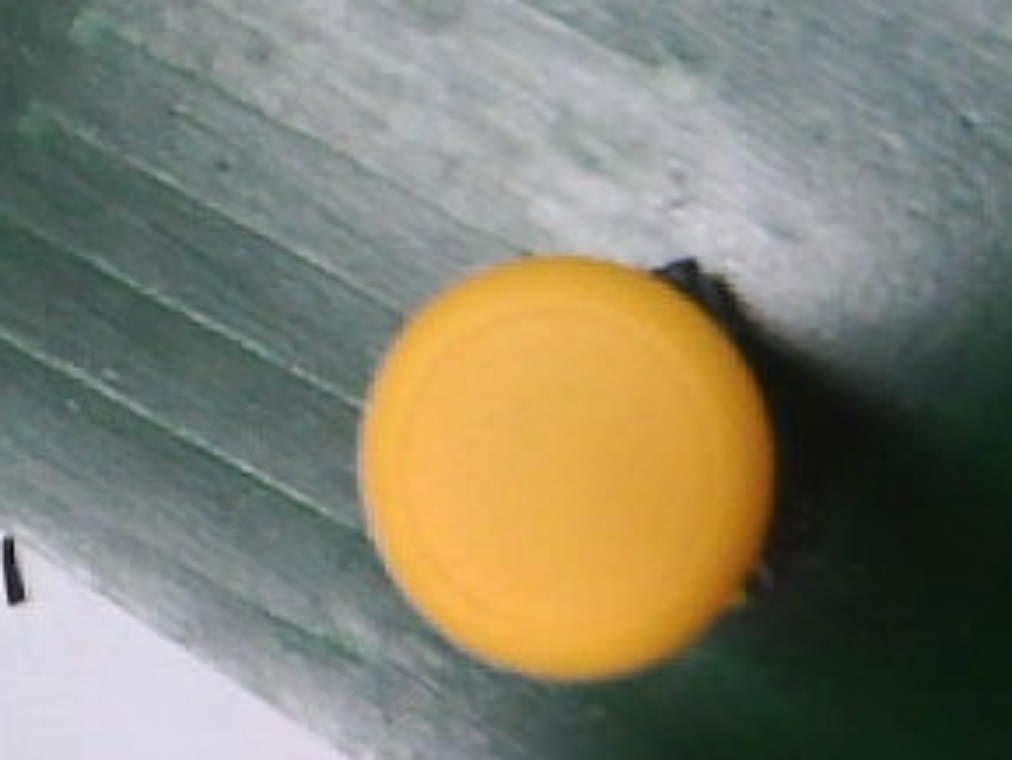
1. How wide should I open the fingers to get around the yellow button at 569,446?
3.7 centimetres
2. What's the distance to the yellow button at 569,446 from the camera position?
15.1 centimetres
